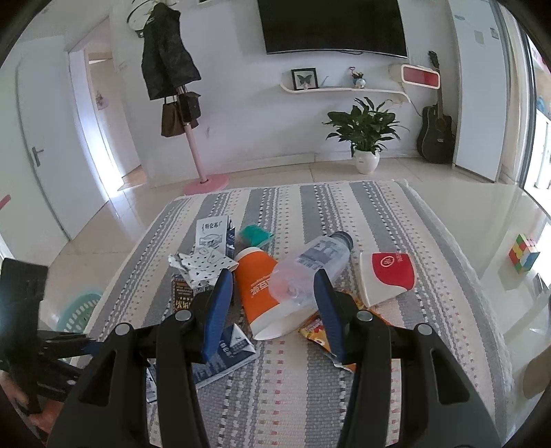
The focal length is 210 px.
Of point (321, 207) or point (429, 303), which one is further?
point (321, 207)

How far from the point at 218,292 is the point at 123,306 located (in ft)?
1.05

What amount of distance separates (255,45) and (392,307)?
1.64 m

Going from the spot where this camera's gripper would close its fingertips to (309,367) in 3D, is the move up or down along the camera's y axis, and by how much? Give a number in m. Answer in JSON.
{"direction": "down", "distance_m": 0.121}

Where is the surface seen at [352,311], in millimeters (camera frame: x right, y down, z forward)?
(32, 36, 79)

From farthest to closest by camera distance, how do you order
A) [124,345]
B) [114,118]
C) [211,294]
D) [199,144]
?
[114,118], [199,144], [211,294], [124,345]

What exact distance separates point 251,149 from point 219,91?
0.54m

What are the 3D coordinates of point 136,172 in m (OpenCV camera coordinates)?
(-2.017, -0.749, 2.572)

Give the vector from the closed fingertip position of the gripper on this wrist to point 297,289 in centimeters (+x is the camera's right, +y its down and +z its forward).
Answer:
(2.0, 2.6, 6.7)

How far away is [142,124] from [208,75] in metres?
0.74

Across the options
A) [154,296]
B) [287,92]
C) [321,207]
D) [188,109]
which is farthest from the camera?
[287,92]

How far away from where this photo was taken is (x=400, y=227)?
34.6 cm

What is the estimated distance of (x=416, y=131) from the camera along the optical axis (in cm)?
136.7

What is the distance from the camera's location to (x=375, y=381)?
0.04 metres

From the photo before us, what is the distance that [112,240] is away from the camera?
4.035 ft

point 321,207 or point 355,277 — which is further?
point 321,207

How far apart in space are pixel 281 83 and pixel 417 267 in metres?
1.48

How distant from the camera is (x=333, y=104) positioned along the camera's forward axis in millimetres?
1353

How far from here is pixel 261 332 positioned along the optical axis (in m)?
0.21

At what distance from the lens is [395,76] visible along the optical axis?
3.578ft

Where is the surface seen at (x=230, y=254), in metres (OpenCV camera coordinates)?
(-0.063, 0.044, 0.299)

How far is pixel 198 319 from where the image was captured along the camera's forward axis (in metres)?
0.08

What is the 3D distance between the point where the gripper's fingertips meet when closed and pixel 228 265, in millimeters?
116

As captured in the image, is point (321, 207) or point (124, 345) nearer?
point (124, 345)

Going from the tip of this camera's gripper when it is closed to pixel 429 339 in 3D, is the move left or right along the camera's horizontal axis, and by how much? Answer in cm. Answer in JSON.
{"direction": "right", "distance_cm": 5.6}

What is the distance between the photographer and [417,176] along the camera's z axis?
4.112 feet

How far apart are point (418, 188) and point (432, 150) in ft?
4.38
